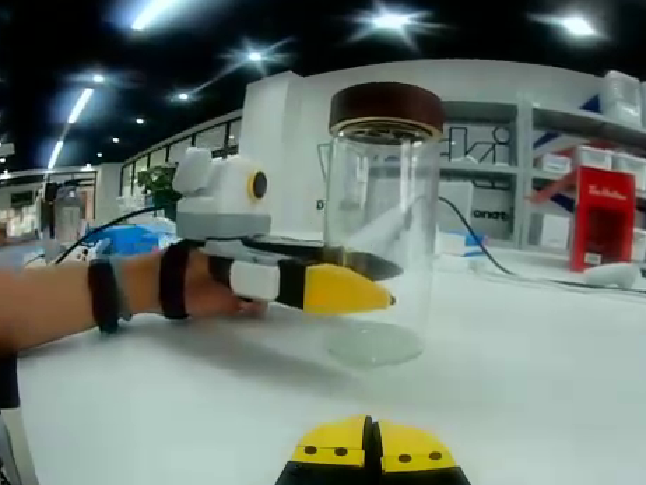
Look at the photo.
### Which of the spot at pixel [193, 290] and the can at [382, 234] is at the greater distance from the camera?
the spot at pixel [193, 290]

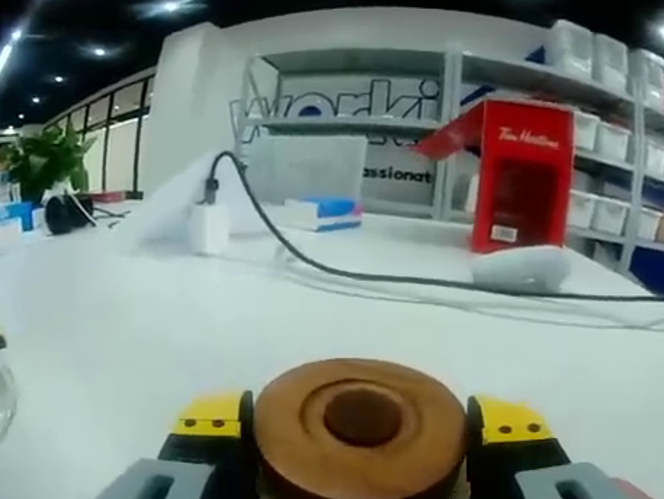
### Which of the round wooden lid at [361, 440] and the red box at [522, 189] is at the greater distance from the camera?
the red box

